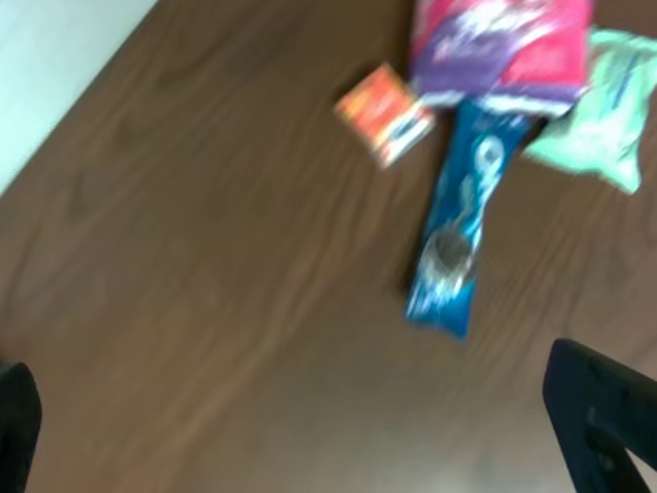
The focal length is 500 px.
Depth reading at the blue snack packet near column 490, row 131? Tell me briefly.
Close to 423 mm.
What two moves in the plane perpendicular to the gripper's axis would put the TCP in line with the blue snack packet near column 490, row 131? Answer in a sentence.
Move the gripper 177 mm to the right and 42 mm down.
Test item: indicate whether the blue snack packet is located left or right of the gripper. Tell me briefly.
Should be right.
